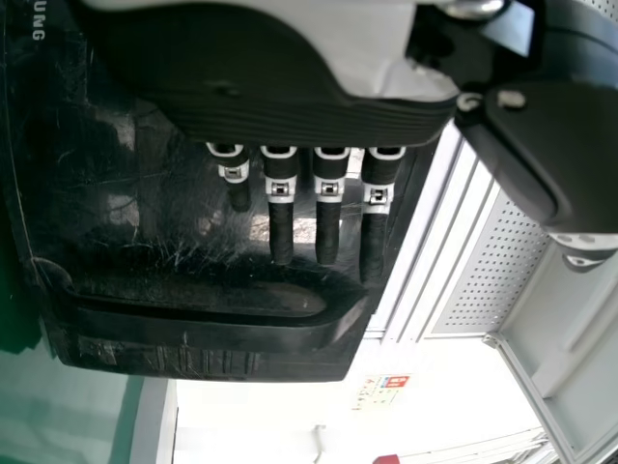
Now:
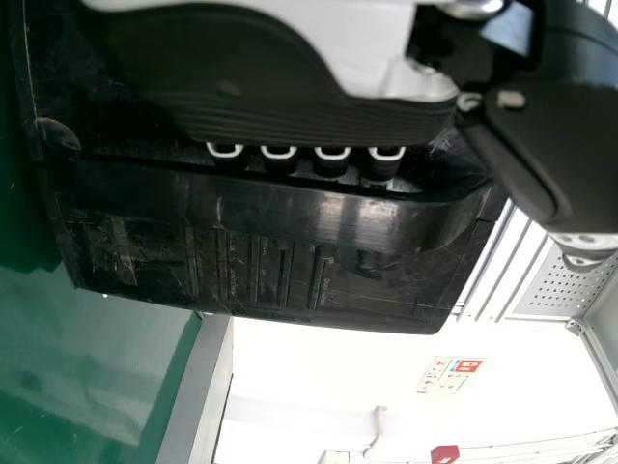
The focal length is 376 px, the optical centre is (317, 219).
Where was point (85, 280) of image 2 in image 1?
[72, 361]
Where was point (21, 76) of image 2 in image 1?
[17, 227]
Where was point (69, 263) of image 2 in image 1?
[59, 350]
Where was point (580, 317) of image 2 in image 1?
[495, 332]
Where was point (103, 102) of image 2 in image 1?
[89, 252]
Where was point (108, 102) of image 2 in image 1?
[92, 252]
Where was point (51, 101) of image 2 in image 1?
[45, 246]
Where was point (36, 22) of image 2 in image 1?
[27, 191]
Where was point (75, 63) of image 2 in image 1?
[64, 224]
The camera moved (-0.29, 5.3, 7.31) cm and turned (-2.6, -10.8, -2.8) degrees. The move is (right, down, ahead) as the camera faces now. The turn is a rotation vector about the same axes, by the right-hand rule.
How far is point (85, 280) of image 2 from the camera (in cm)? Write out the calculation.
Same point in image 1: (72, 361)
Lens distortion: too large to triangulate
Estimated depth ~ 19.8 cm
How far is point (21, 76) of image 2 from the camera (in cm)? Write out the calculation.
Same point in image 1: (17, 227)
Lens distortion: too large to triangulate
Estimated depth ~ 12.9 cm
